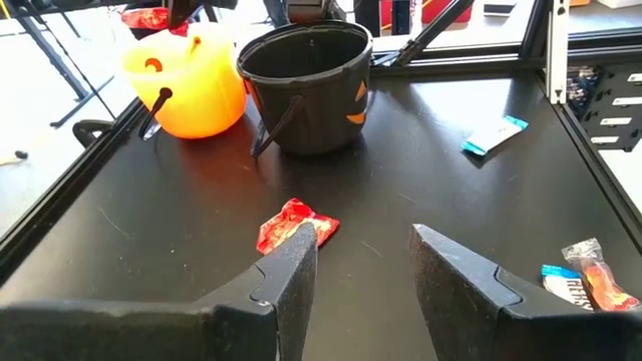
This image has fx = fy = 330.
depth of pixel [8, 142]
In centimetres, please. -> It's 236.5 cm away.
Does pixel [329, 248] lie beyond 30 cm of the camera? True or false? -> True
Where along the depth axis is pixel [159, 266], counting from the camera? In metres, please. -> About 0.377 m.
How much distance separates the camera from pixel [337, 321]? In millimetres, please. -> About 305 mm.
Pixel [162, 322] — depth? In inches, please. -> It's 1.4 in away.
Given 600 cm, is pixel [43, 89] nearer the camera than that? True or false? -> True
